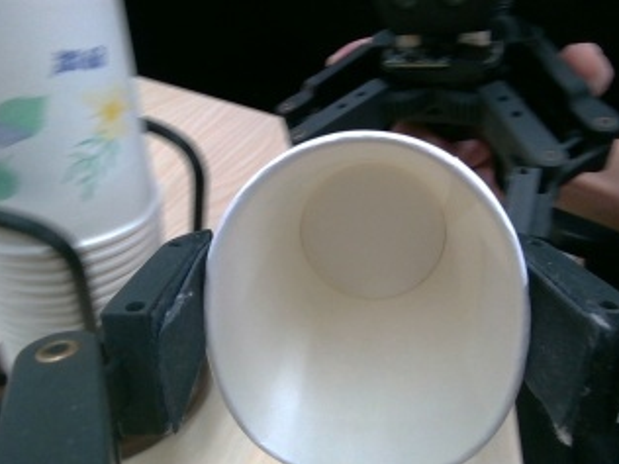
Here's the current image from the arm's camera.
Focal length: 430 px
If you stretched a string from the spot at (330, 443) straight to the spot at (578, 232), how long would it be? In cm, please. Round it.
About 36 cm
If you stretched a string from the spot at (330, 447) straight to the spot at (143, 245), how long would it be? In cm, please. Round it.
About 11 cm
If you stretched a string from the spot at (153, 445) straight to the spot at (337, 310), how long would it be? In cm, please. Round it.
About 14 cm
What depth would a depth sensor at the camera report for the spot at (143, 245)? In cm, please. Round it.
About 17 cm
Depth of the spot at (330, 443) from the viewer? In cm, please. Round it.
About 9 cm
